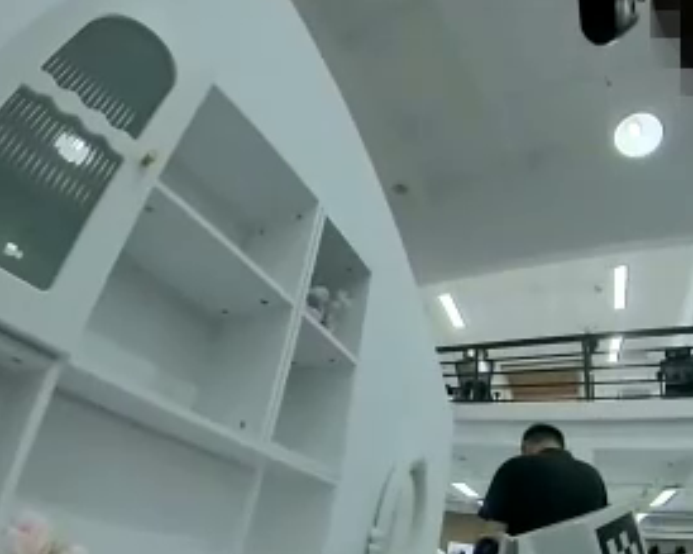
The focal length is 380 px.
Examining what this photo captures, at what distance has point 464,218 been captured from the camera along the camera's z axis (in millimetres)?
5931

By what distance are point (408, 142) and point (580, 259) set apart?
2.84 metres

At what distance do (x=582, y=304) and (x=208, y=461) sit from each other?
20.827 feet

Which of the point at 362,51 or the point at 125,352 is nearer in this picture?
the point at 125,352

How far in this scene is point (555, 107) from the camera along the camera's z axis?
4.77 metres

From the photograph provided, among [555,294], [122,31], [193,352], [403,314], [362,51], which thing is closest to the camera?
[122,31]

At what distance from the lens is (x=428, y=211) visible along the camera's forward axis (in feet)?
19.86

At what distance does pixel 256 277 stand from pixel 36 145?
0.46m

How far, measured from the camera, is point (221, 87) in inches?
31.14

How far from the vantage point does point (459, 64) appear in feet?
15.31

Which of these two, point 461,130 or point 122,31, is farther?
point 461,130

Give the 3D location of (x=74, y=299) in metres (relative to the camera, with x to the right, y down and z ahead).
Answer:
(-0.343, 0.014, 0.413)

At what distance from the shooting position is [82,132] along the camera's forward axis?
486 millimetres

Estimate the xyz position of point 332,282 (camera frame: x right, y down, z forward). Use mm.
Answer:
(-42, 15, 1234)

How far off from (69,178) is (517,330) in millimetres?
6706

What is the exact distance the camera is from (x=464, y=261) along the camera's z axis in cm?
605.2

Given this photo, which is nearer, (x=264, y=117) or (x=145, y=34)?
(x=145, y=34)

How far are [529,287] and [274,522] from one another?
230.67 inches

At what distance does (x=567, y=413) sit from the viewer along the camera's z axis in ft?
12.95

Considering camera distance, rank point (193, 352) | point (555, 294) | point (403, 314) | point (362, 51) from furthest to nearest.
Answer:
point (555, 294) → point (362, 51) → point (403, 314) → point (193, 352)

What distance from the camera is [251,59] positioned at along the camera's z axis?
141.6 cm

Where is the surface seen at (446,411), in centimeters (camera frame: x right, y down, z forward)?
(73.4, 90.8, 263.4)

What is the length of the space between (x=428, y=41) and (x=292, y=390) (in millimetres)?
4797
